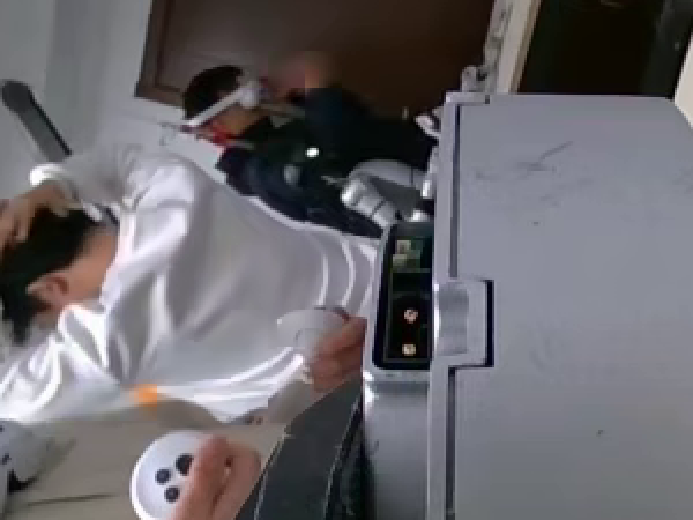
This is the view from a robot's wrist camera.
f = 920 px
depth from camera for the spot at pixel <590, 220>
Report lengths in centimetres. 8.1cm
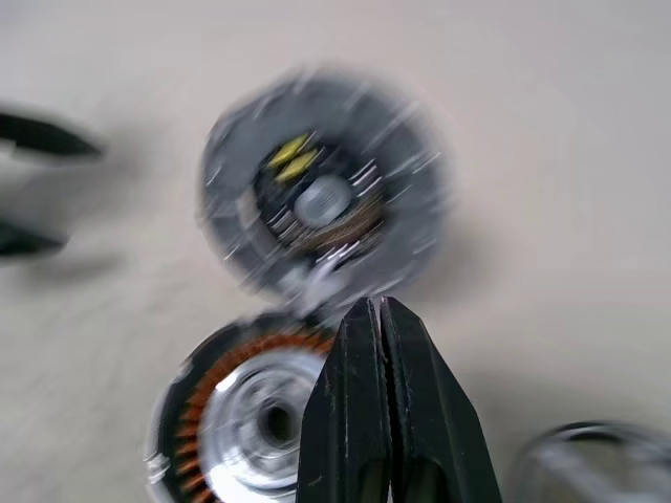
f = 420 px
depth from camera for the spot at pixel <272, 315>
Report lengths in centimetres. 15.0cm
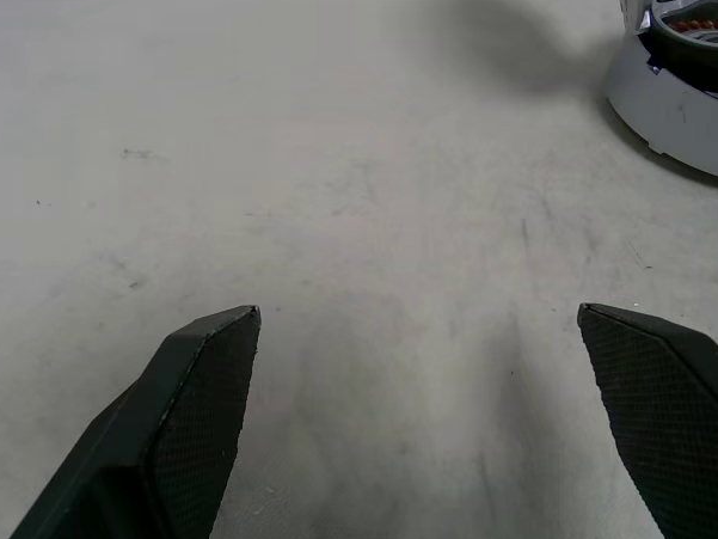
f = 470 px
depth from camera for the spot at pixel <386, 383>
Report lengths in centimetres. 10.9cm
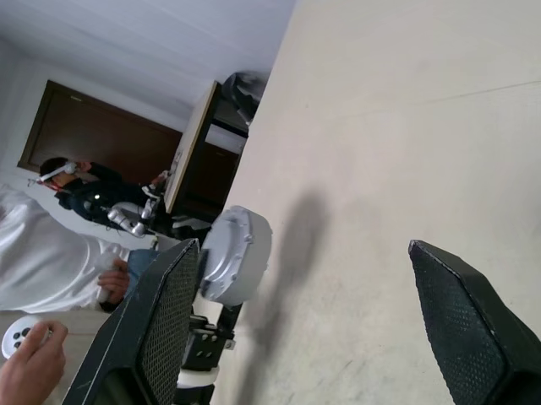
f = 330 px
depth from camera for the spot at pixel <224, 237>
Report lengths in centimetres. 29.2cm
